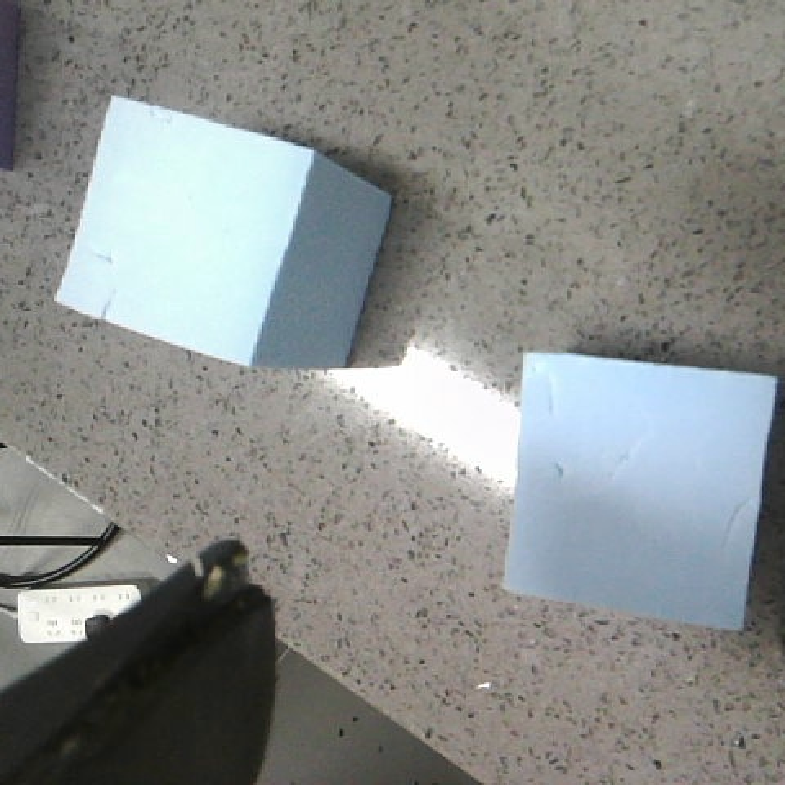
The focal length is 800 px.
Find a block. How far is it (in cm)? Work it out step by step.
Location: (228, 244)
Edge pixels: (195, 349), (256, 134)
Size in the image = √((256 - 195)² + (349 - 134)²) = 223 px
True size ≈ 5.8 cm
Depth = focal length × true size / size in the image = 800 × 5.8 / 223 = 20.8 cm
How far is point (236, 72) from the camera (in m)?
0.273
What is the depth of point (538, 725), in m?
0.254
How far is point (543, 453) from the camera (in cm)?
19.3
